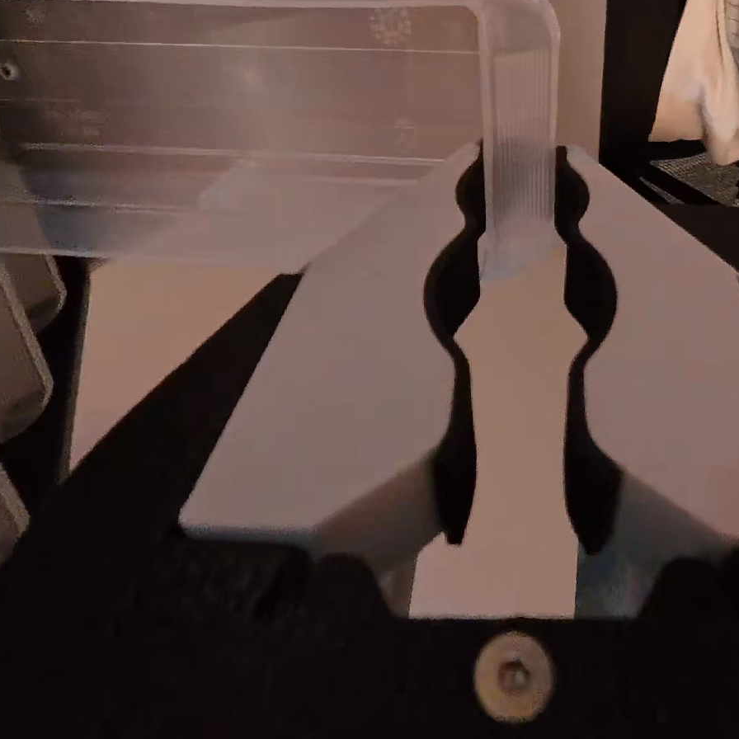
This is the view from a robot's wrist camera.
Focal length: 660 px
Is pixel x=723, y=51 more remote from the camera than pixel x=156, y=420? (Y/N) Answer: Y
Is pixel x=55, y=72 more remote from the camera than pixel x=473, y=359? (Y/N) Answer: N
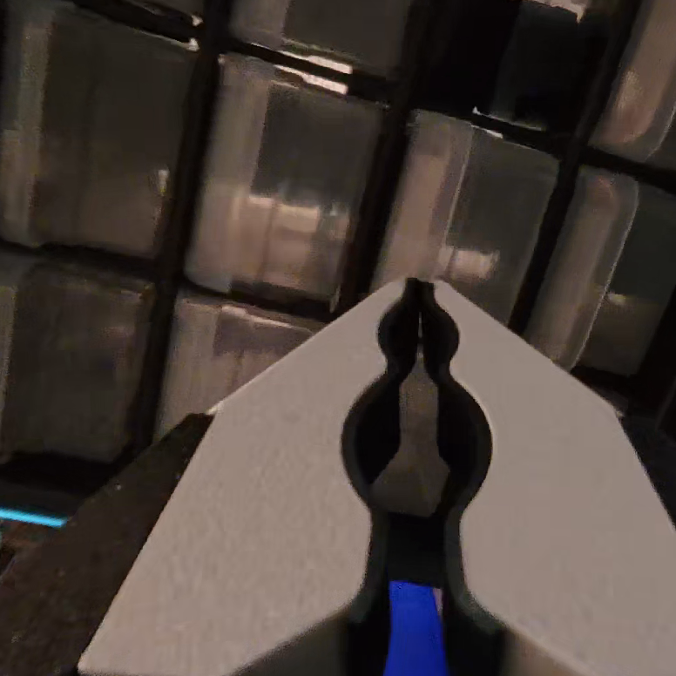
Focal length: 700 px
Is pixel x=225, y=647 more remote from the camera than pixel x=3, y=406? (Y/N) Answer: N
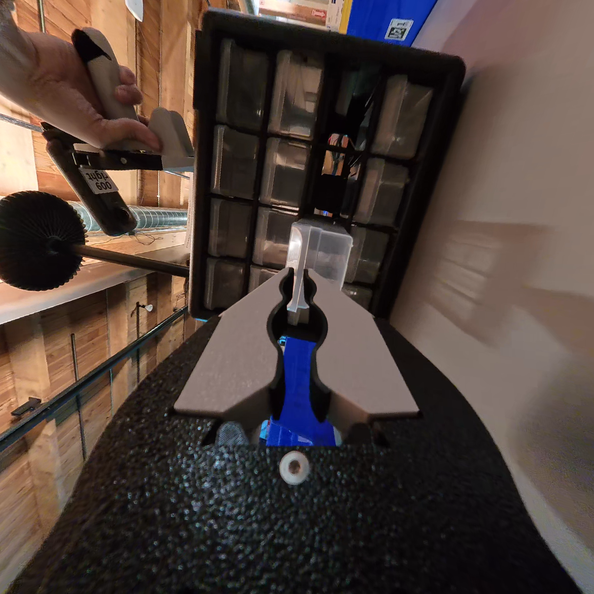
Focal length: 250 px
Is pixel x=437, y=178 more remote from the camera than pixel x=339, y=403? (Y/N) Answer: Y
